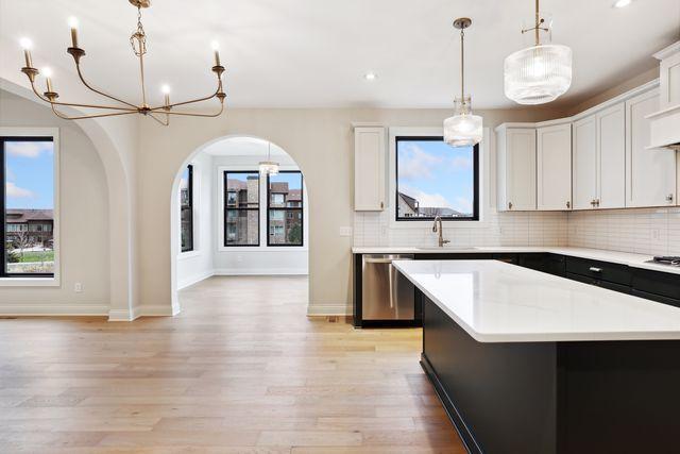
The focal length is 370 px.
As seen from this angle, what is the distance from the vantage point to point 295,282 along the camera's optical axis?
700 cm

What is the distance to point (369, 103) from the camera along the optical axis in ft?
14.3

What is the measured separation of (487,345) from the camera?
1.73 m

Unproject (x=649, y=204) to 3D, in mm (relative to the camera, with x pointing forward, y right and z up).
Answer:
(3084, 2594, 187)

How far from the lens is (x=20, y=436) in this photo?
6.71 feet

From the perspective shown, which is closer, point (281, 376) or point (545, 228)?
point (281, 376)

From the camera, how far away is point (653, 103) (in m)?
2.99

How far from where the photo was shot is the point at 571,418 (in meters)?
1.19

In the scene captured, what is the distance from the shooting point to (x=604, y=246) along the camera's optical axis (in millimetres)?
3965

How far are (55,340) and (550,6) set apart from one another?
5052 mm

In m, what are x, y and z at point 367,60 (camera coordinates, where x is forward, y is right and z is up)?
(3.24, 0.24, 1.47)

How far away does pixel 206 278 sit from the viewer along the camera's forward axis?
24.7ft

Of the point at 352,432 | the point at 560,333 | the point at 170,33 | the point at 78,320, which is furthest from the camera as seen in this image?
the point at 78,320

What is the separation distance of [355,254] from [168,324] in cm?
227

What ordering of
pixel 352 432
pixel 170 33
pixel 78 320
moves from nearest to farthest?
pixel 352 432
pixel 170 33
pixel 78 320

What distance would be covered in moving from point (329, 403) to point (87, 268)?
3792 mm

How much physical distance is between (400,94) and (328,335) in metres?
2.71

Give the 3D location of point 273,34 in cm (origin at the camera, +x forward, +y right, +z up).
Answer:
(279, -50, 146)

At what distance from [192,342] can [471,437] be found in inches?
107

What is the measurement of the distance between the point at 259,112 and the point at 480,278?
11.5 feet

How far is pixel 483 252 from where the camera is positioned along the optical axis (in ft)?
13.2

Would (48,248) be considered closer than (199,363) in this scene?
No
